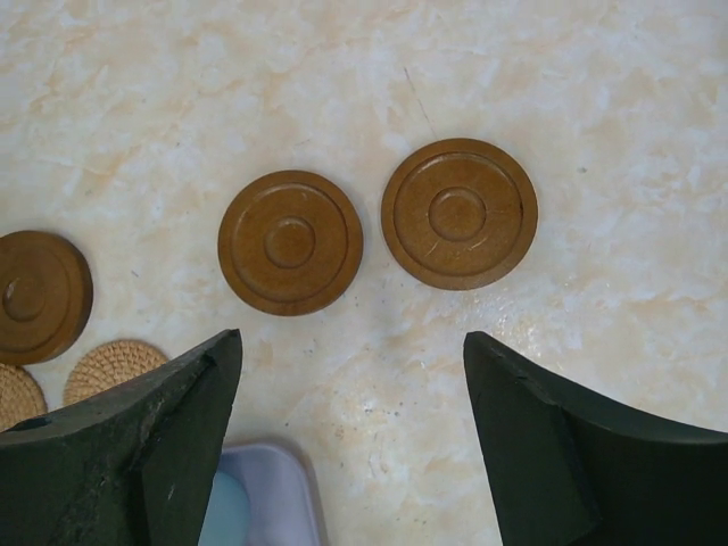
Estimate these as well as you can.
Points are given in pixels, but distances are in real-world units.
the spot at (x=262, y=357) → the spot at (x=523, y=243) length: 0.206 metres
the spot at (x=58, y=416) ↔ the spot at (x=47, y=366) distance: 0.348 metres
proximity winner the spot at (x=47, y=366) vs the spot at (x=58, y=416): the spot at (x=58, y=416)
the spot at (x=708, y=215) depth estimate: 0.301 metres
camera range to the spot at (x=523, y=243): 0.306 metres
